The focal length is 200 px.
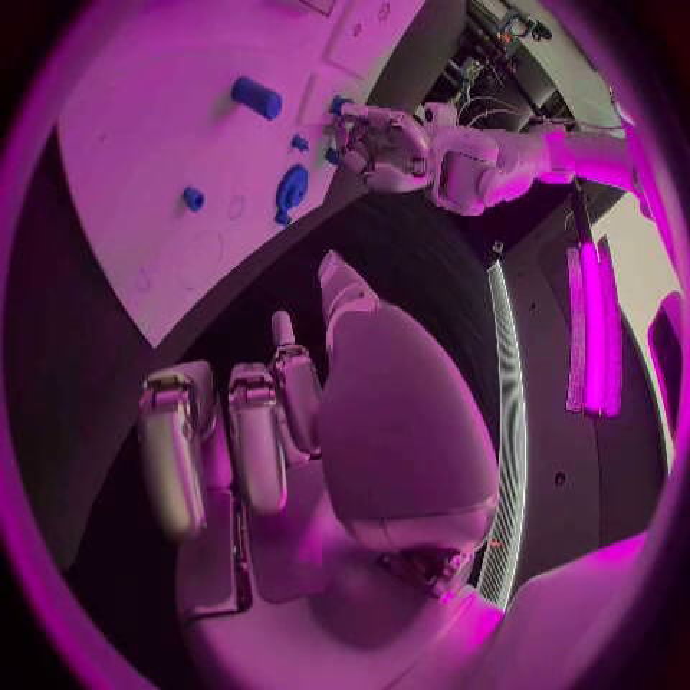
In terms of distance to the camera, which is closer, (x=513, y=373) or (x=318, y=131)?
(x=318, y=131)

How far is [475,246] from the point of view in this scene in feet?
6.718

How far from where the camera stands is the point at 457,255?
162.2cm

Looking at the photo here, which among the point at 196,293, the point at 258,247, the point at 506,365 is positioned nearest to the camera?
the point at 196,293

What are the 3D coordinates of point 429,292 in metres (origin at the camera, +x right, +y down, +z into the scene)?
(0.581, -0.273, 1.168)

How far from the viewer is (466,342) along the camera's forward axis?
3.970ft

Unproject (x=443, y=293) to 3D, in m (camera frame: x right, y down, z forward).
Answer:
(0.738, -0.291, 1.250)

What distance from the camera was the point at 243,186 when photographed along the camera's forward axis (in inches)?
6.67

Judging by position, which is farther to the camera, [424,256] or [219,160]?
[424,256]

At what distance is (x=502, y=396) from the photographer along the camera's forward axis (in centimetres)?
120.0

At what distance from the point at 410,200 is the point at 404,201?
12.8 cm

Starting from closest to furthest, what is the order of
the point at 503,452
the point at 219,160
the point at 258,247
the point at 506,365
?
the point at 219,160, the point at 258,247, the point at 503,452, the point at 506,365

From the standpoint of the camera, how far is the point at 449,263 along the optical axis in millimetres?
1461

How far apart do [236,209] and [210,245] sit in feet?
0.145

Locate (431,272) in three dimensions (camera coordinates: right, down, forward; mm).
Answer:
(663, -418, 1268)

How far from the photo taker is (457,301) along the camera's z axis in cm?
132.3

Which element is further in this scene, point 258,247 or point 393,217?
point 393,217

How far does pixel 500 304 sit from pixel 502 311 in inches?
3.75

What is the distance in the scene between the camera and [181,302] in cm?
18.5

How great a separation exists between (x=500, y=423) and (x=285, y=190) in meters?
1.691

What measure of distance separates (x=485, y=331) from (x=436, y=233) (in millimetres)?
829

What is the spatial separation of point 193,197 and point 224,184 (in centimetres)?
5.5

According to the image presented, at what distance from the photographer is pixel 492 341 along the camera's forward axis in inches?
56.20
